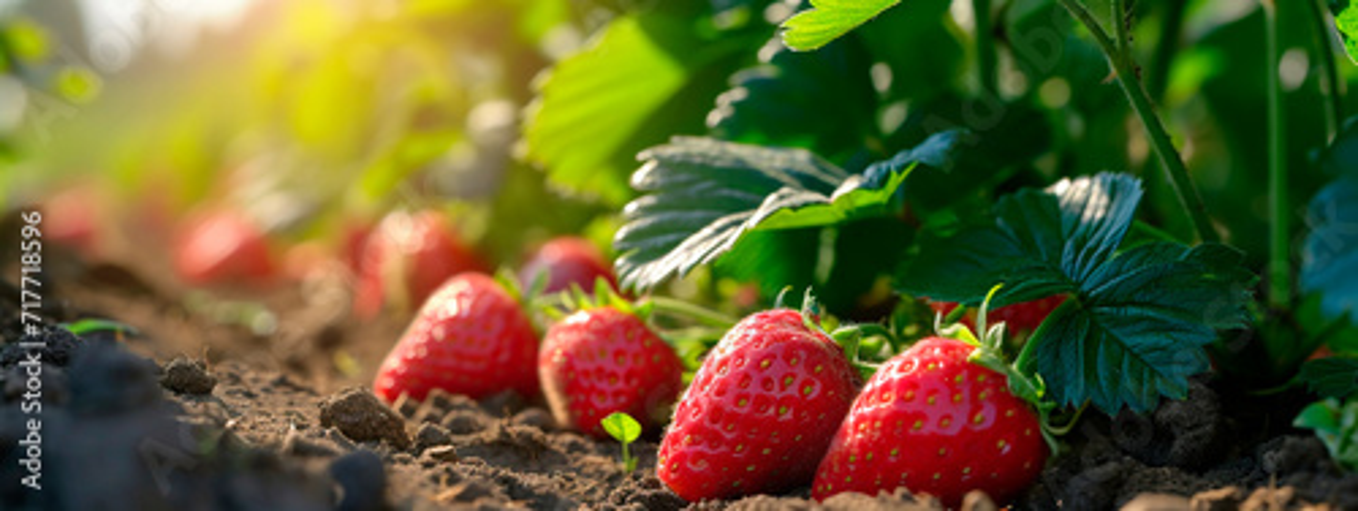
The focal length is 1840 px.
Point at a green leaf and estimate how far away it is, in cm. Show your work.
Pixel: (1106, 284)
Edges: (932, 235), (1242, 324)
Size in the image = √((1242 − 932)² + (324 − 235)²) = 323 px
Real size ≈ 6.1 cm
Depth = focal length × real size ÷ size in the image = 1840 × 6.1 ÷ 323 = 34.7 cm
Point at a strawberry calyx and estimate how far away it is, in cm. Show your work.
Pixel: (1014, 368)
Edges: (960, 308), (1068, 430)
Size in the image = √((1068 − 960)² + (430 − 308)²) = 163 px
Real size ≈ 3.0 cm
Depth = focal length × real size ÷ size in the image = 1840 × 3.0 ÷ 163 = 33.9 cm
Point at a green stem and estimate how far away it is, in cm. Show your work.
Pixel: (691, 311)
Edges: (650, 300), (734, 324)
Size in the image = √((734 − 650)² + (324 − 300)²) = 87 px
Real size ≈ 2.0 cm
Depth = focal length × real size ÷ size in the image = 1840 × 2.0 ÷ 87 = 42.3 cm
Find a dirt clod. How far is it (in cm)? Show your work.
Pixel: (362, 417)
Edges: (321, 403), (408, 438)
Size in the image = √((408 − 321)² + (438 − 403)²) = 94 px
Real size ≈ 1.8 cm
Depth = focal length × real size ÷ size in the image = 1840 × 1.8 ÷ 94 = 35.2 cm
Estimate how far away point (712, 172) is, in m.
0.384
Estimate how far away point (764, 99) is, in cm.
43.0
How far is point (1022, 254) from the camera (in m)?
0.366
